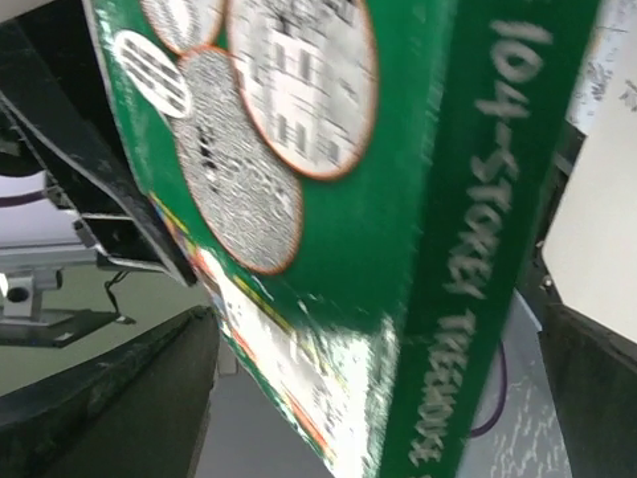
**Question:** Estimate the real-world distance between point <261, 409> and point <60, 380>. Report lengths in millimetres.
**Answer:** About 2599mm.

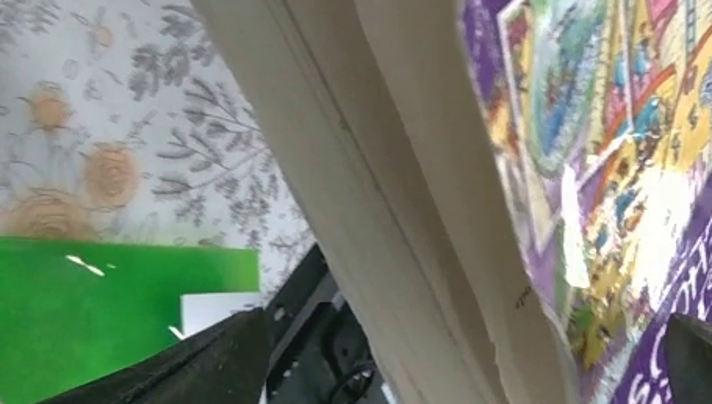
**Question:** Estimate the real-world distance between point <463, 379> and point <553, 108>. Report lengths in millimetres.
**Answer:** About 76mm.

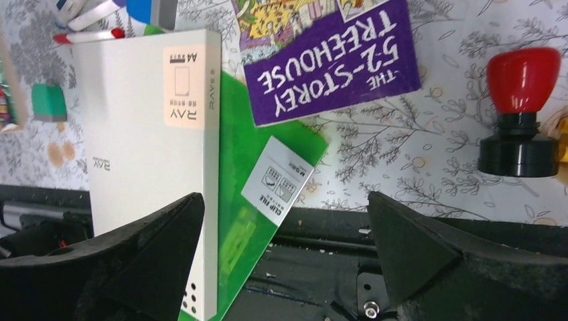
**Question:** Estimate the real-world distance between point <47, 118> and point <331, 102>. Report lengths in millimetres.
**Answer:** About 410mm.

